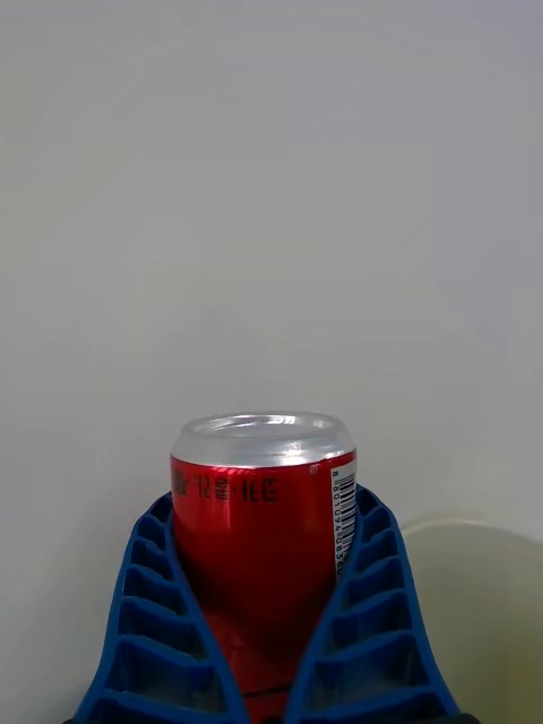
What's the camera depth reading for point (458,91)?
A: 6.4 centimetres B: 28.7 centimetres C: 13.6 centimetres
B
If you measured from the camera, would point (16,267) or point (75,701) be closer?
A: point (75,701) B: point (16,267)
B
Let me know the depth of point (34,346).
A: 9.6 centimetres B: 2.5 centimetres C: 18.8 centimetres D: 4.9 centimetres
C
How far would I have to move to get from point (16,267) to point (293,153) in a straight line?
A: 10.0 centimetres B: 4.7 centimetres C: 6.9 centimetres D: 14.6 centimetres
D
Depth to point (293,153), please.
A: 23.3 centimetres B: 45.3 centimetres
A
